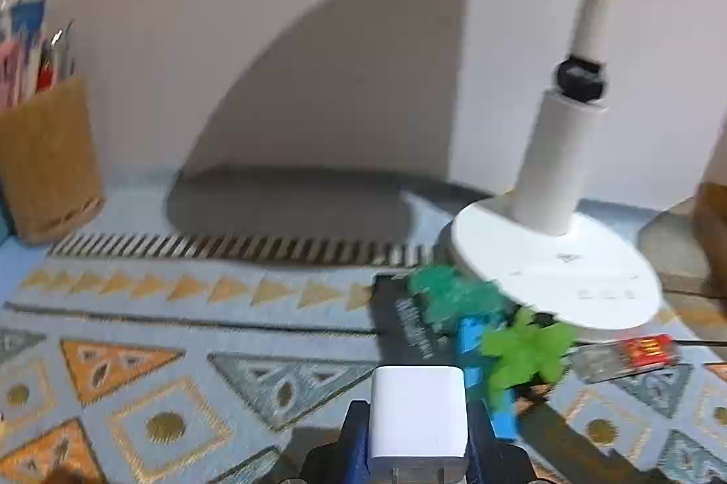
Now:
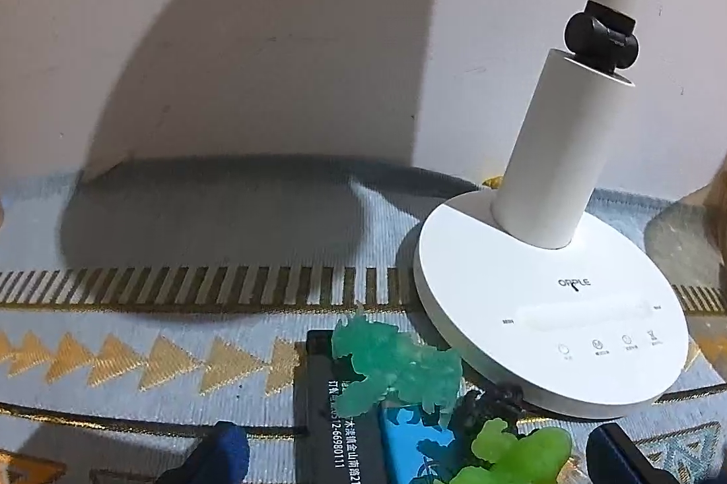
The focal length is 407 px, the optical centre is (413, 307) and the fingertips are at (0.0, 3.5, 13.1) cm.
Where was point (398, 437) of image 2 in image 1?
[465, 332]
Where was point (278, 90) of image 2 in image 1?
[348, 118]
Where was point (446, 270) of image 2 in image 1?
[475, 242]
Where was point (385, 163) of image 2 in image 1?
[427, 178]
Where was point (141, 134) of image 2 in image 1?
[236, 146]
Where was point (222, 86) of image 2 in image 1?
[304, 113]
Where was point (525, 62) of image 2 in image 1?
[528, 102]
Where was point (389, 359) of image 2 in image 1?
[451, 288]
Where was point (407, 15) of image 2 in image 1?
[443, 68]
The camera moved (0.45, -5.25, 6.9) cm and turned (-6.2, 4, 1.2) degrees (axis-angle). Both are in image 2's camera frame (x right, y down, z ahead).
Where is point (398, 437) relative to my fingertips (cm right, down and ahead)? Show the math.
Match in image 1: (465, 332)
Lens distortion: small
Without the rotation = (465, 332) rotated by (6.2, -4, -1.2) degrees = (436, 287)
Shift in y = 287 − 437 = -150 px
Pixels from centre = 287 − 307 = -20 px
Depth = (focal length × move down − pixels from centre × move ahead) ÷ shift = (407 × (-5.25) − (-20) × 6.9) ÷ (-150) = (-2136.75 − (-138)) ÷ (-150) = -1998.75 ÷ (-150) = 13.3 cm
Right of the camera ≈ -0.5 cm
Down from the camera ≈ 4.4 cm
From the fingertips = (right, down, depth) − fingertips = (-0.5, 4.4, 13.3) − (0.0, 3.5, 13.1) = (-0.5, 0.9, 0.2) cm
Between the fingers? yes
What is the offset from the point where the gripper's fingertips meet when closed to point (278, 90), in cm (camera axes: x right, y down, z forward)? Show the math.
Match in image 1: (348, 118)
Lens distortion: too large to triangulate
Depth ≈ 20.4 cm
Right of the camera ≈ -7.9 cm
Down from the camera ≈ -12.8 cm
From the fingertips = (right, down, depth) − fingertips = (-7.9, -12.8, 20.4) − (0.0, 3.5, 13.1) = (-7.9, -16.3, 7.3) cm
Between the fingers? no
